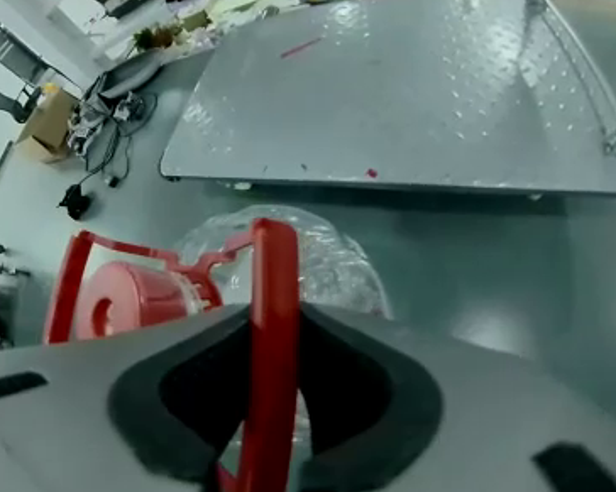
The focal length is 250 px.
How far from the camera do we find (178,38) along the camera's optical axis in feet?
4.228

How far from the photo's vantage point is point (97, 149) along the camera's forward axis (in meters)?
1.096

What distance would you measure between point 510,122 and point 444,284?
34.0 cm

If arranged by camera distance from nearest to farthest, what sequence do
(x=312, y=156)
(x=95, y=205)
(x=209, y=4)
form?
(x=312, y=156)
(x=95, y=205)
(x=209, y=4)

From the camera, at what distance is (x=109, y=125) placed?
1118 millimetres

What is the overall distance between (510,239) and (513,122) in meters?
0.251

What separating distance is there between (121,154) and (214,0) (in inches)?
59.90

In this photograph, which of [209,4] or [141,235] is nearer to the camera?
[141,235]

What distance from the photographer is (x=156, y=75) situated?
43.44 inches

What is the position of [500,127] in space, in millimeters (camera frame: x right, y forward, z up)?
(346, 368, 187)

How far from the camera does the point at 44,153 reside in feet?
3.800

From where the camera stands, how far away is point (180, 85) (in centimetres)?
98.7

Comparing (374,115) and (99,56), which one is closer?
(374,115)

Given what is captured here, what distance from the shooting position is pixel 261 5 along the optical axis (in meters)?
1.123

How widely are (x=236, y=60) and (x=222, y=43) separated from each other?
6.93 inches

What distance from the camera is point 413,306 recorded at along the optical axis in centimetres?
53.6

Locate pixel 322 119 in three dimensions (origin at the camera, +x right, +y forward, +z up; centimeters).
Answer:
(3.4, 47.9, 25.6)

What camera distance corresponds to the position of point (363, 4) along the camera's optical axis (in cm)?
53.0

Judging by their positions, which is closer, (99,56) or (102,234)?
(102,234)

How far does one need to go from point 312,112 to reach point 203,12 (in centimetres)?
173.5

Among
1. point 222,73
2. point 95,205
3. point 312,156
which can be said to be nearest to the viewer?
point 312,156

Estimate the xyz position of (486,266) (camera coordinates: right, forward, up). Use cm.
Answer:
(37.7, 50.5, -5.8)

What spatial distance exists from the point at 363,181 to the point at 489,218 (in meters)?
0.328
